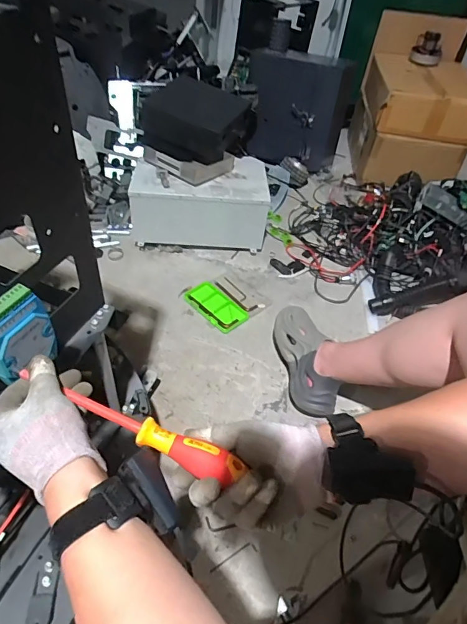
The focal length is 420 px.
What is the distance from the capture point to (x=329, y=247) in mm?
1445

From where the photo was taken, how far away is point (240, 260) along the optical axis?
1.366 metres

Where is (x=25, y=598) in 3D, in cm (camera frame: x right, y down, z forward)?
(-28.7, 39.5, 57.0)

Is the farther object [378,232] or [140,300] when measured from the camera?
[378,232]

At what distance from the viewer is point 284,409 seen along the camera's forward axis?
1003 mm

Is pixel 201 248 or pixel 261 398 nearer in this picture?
pixel 261 398

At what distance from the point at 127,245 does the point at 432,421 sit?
1.157m

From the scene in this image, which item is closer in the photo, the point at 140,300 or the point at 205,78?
the point at 140,300

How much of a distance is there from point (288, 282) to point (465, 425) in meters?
0.982

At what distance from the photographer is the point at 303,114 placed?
162.5 cm

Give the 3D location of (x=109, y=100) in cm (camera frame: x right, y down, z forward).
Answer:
(-42.9, -73.3, 142.4)

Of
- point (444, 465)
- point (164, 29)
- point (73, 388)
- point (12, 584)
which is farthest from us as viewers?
point (164, 29)

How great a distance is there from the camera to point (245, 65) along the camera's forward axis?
1.965 metres

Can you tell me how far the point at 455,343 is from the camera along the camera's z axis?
677 mm

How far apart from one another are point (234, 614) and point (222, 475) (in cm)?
49.3

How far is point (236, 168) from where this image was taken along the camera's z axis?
4.460ft

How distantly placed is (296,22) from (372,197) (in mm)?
1082

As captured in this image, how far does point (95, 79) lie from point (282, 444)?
1.474m

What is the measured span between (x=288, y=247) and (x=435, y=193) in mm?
528

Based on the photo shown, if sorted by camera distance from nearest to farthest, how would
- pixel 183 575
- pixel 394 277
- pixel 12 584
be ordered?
1. pixel 183 575
2. pixel 12 584
3. pixel 394 277

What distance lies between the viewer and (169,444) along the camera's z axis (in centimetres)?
38.8

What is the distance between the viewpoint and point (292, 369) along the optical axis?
102.8cm

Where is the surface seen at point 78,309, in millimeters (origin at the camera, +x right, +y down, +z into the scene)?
(-219, -4, 581)
